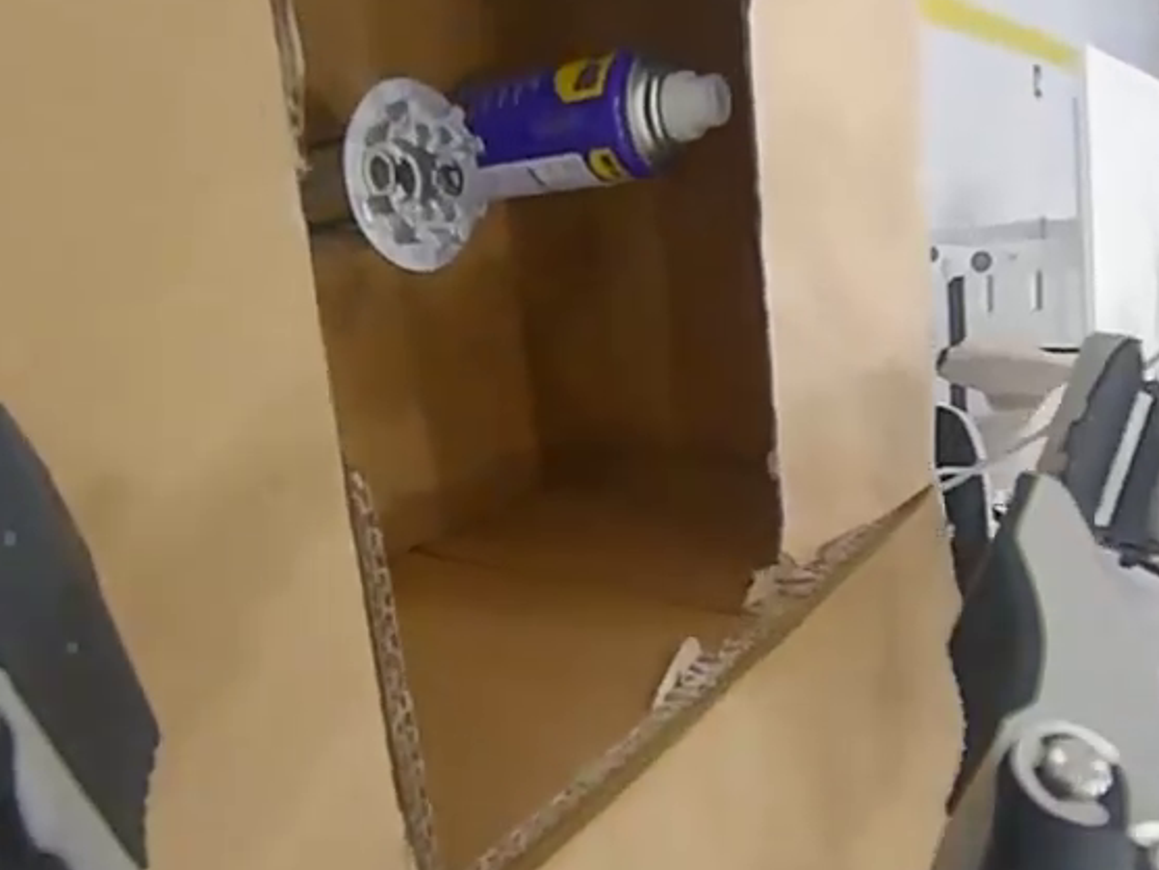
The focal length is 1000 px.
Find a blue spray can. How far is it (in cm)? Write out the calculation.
Position in the image: (591, 119)
Opposite edges: (584, 56), (615, 184)
Size in the image = sqrt((615 - 584)^2 + (184 - 56)^2) = 132 px
True size ≈ 4.4 cm
Distance = focal length * true size / size in the image = 1000 * 4.4 / 132 = 33.3 cm
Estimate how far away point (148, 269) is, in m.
0.138
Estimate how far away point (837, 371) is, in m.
0.335
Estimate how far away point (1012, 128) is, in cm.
344.4
